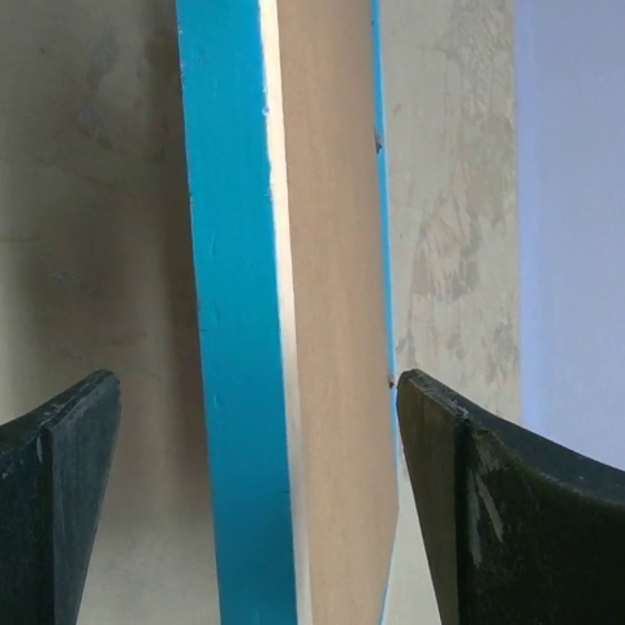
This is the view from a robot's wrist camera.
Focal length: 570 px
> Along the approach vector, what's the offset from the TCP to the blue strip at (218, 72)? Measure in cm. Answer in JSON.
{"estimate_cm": 3.9}
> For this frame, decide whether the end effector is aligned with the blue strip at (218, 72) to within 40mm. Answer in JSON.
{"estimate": false}
